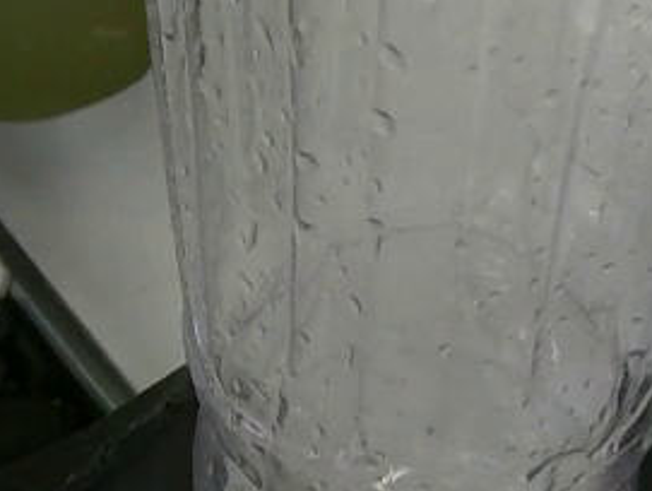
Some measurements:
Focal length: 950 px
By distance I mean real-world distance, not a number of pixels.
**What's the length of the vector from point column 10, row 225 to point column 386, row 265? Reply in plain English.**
22.6 inches or so.

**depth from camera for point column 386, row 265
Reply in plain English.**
Its depth is about 4.0 inches.

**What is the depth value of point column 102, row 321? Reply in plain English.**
22.5 inches.

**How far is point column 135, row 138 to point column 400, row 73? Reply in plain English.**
Approximately 18.1 inches.

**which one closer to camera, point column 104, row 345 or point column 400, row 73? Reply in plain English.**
Point column 400, row 73 sits closer.

